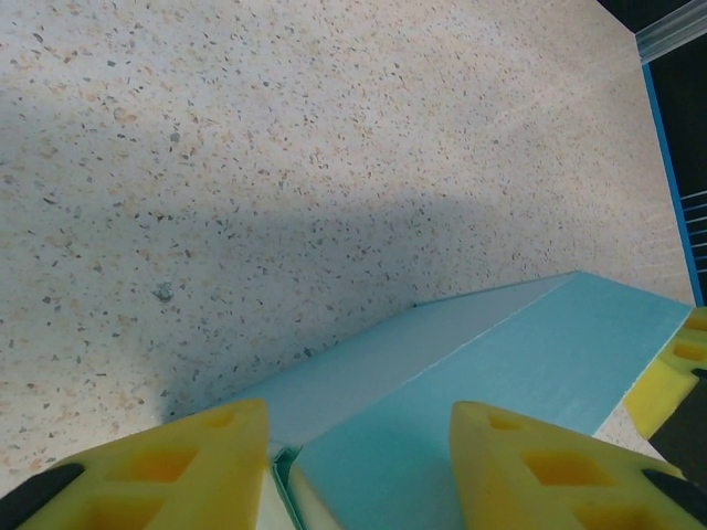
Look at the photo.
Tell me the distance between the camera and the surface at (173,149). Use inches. 7.6 in
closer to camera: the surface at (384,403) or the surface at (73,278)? the surface at (384,403)
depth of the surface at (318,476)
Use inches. 3.6 in
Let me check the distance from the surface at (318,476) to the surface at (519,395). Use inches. 2.5 in
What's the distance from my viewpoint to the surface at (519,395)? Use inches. 4.8 in
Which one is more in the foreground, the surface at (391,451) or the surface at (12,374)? the surface at (391,451)
